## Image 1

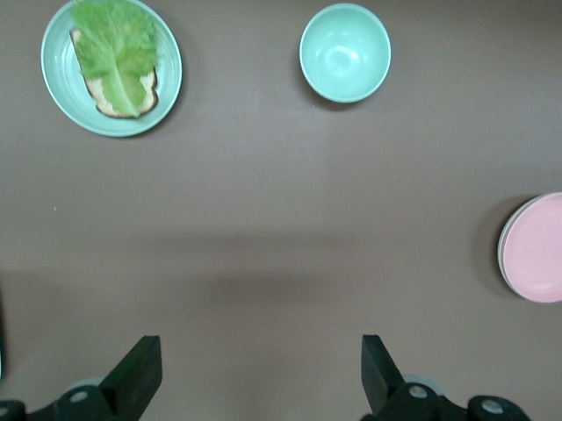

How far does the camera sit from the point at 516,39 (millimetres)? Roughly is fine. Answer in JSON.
{"answer_mm": 555}
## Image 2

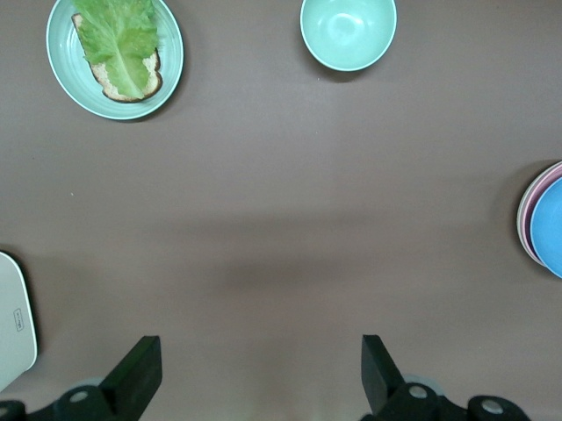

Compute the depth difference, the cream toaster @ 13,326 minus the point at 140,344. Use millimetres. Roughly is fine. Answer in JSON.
{"answer_mm": 410}
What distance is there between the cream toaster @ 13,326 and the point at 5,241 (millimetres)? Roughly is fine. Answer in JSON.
{"answer_mm": 143}
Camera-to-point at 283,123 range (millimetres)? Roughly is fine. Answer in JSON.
{"answer_mm": 547}
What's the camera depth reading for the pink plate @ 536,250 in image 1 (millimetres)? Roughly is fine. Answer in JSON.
{"answer_mm": 600}
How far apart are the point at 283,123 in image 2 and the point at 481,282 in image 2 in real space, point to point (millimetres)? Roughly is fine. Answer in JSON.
{"answer_mm": 448}
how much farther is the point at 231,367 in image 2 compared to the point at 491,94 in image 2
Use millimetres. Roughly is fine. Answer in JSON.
{"answer_mm": 87}
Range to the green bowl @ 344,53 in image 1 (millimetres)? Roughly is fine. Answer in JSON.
{"answer_mm": 529}
